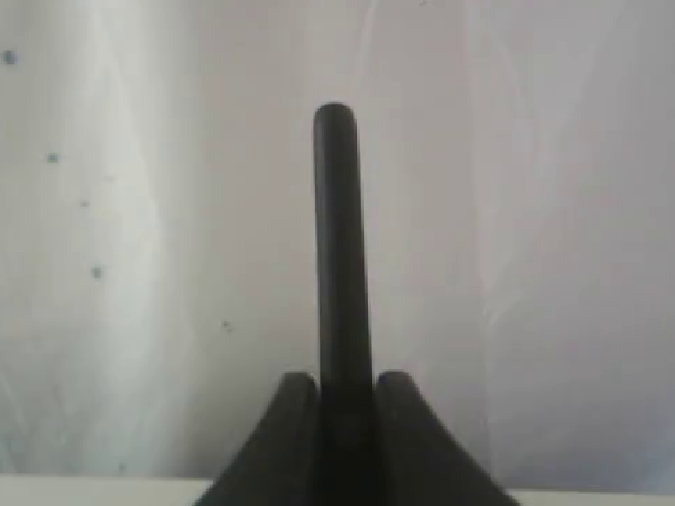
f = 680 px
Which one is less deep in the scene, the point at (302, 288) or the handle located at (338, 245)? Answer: handle located at (338, 245)
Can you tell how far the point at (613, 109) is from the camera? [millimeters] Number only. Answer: 453
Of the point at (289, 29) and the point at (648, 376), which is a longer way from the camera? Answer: point at (648, 376)
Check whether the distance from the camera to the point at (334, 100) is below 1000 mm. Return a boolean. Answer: True
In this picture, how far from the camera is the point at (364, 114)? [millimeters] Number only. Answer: 475
